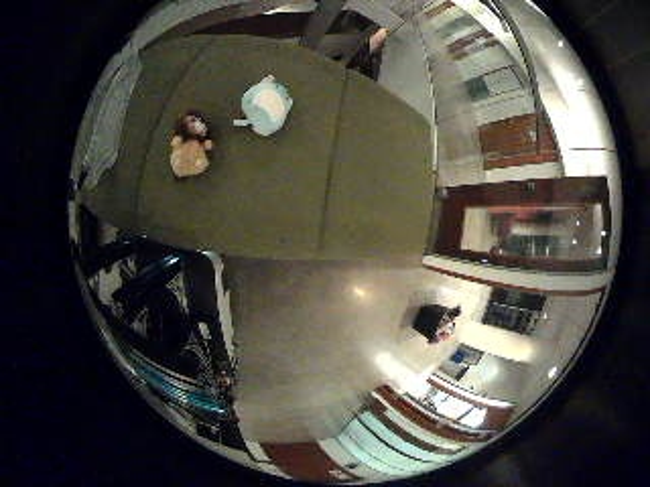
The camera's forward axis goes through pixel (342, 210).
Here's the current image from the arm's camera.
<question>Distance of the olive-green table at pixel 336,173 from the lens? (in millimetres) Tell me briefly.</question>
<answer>456 mm from the camera.</answer>
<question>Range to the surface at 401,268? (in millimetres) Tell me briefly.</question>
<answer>1246 mm or so.</answer>
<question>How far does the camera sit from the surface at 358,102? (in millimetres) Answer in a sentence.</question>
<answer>The surface at 358,102 sits about 499 mm away.</answer>
